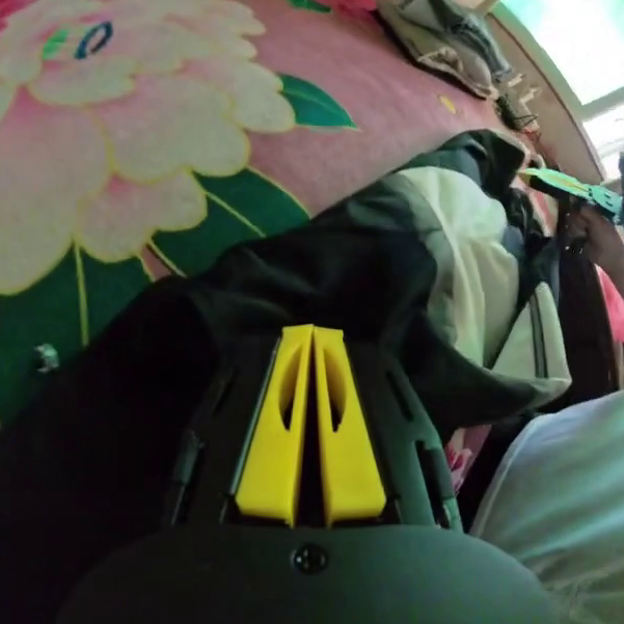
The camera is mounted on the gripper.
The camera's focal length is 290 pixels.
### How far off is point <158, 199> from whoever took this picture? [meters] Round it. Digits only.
0.25

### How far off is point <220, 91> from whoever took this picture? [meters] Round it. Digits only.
0.32

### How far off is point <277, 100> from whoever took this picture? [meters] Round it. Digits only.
0.36

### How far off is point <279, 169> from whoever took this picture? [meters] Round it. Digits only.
0.33

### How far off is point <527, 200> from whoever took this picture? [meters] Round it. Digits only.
0.59

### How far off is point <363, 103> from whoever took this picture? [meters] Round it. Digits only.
0.46

